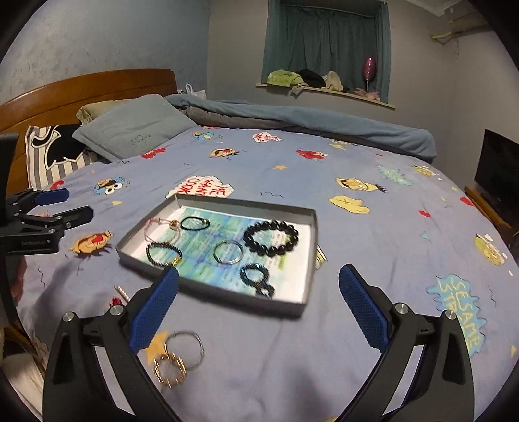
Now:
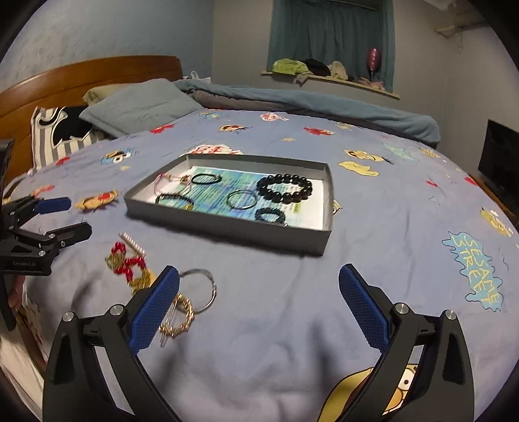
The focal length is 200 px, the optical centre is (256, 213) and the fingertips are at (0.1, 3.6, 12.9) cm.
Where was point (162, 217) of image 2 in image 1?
[153, 272]
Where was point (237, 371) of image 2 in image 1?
[223, 417]
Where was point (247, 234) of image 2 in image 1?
[230, 299]
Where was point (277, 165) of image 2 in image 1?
[265, 210]
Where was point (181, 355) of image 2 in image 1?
[179, 402]
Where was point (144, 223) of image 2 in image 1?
[136, 276]
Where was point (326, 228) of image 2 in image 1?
[306, 293]
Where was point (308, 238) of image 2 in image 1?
[286, 307]
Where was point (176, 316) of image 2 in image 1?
[171, 369]
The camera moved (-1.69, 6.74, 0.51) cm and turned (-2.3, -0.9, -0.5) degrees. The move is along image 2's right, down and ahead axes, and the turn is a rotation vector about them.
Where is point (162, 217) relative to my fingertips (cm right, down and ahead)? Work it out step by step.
Same point in image 1: (153, 272)
Lens distortion: too large to triangulate
Estimated depth ≈ 24.2 cm
Right of the camera ≈ -12.4 cm
Down from the camera ≈ 0.5 cm
Offset = (right, down, depth) - fingertips = (-12.4, 0.5, 24.2) - (0.1, 3.6, 12.9) = (-12.5, -3.1, 11.3) cm
Between the fingers? no
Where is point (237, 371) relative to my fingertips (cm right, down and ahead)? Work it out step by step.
Same point in image 1: (223, 417)
Lens distortion: too large to triangulate
Estimated depth ≈ 11.0 cm
Right of the camera ≈ -1.4 cm
Down from the camera ≈ 11.4 cm
Offset = (right, down, depth) - fingertips = (-1.4, 11.4, 11.0) - (0.1, 3.6, 12.9) = (-1.5, 7.8, -1.9) cm
Between the fingers? no
